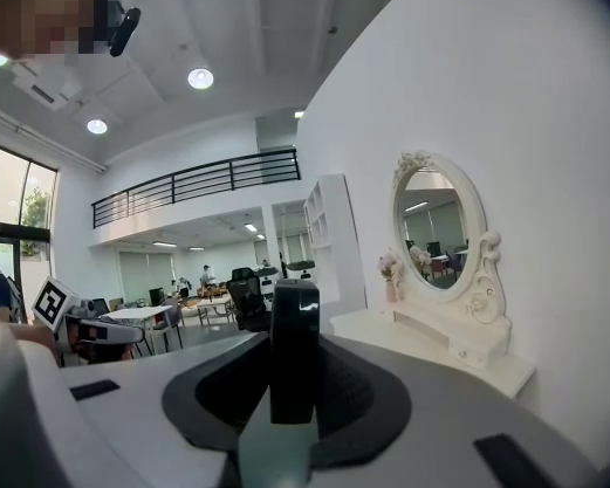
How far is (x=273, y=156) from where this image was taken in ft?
12.706

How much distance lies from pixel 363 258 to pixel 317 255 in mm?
798

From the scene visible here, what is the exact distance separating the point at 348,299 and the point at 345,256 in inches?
14.96

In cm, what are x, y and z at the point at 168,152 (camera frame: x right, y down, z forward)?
(-336.8, -233.1, 345.3)

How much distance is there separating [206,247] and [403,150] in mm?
5735

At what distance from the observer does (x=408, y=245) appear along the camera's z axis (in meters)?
0.929

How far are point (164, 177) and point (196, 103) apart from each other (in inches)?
76.90

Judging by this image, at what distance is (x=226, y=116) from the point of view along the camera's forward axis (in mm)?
3612

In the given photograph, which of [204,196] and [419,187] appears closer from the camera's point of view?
[419,187]

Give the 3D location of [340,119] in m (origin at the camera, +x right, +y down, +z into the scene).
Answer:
(0.327, -1.105, 1.411)

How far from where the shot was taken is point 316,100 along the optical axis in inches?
72.43

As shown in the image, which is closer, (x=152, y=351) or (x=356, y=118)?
(x=356, y=118)

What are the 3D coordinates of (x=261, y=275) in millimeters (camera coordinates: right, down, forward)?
(-687, 504, 2749)

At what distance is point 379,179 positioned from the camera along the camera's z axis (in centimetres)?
106.7

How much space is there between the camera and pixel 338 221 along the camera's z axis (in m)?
1.580

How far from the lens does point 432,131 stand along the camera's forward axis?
58.6 cm

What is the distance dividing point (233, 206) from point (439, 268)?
11.968ft

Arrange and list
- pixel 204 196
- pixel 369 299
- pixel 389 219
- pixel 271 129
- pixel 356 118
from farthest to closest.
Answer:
pixel 271 129 > pixel 204 196 > pixel 369 299 > pixel 356 118 > pixel 389 219

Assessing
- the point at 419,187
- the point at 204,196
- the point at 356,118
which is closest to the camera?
the point at 419,187

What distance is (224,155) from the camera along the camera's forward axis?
144.49 inches

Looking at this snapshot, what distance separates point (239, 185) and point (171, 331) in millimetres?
3190

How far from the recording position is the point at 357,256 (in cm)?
157.8

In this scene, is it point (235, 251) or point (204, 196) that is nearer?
point (204, 196)
